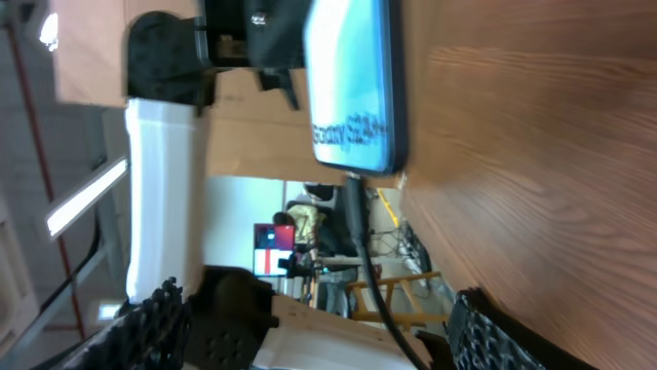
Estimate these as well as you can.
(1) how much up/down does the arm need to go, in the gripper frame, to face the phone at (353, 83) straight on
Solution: Up: 0.056 m
